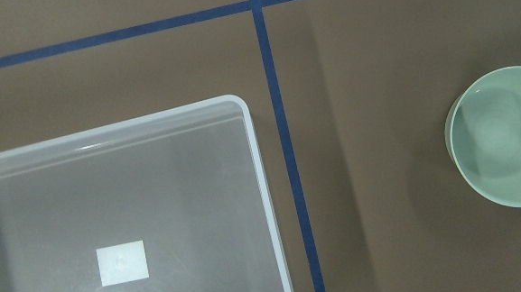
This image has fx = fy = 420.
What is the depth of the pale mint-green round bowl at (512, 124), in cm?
37.7
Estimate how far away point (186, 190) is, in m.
0.403
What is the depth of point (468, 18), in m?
0.412
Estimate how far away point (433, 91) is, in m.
0.408
